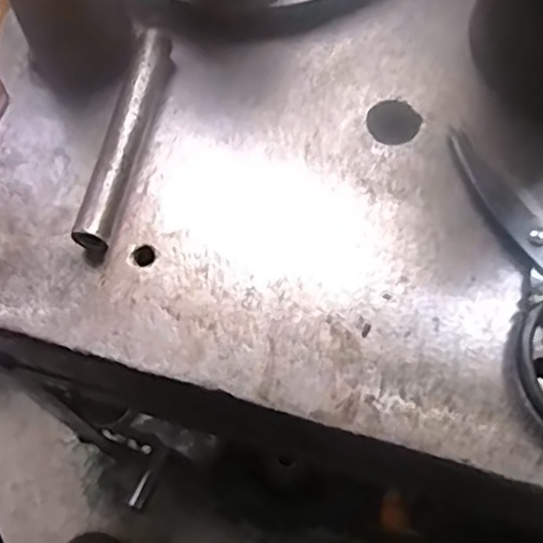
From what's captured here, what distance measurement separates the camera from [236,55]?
17.35 inches

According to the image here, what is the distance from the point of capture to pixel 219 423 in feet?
1.547

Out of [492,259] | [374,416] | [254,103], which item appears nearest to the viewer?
[374,416]

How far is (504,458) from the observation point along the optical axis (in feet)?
1.108

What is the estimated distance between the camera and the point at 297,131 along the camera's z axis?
41.6cm

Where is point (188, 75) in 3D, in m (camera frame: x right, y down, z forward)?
(-0.052, -0.120, 0.434)

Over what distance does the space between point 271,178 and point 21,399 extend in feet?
1.702

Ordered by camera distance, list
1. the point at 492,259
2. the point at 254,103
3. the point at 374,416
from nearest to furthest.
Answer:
the point at 374,416 → the point at 492,259 → the point at 254,103

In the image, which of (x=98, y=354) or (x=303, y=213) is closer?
(x=98, y=354)

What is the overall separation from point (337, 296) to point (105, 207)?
0.136m

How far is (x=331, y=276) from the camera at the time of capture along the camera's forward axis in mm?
377

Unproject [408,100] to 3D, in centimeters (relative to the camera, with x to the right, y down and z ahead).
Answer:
(8.3, -10.2, 42.5)

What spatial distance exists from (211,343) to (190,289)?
0.111ft

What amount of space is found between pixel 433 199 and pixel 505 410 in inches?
4.99

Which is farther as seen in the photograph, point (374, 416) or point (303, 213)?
point (303, 213)

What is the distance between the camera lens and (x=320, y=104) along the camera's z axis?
16.62 inches

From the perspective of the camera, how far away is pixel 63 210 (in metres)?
0.391

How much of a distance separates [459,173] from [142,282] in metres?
0.194

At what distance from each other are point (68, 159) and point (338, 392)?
0.210 m

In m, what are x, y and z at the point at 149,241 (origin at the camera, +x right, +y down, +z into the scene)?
(-0.069, -0.016, 0.385)

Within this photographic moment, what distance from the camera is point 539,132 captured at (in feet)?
1.366

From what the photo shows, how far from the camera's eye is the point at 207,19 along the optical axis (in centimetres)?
43.6
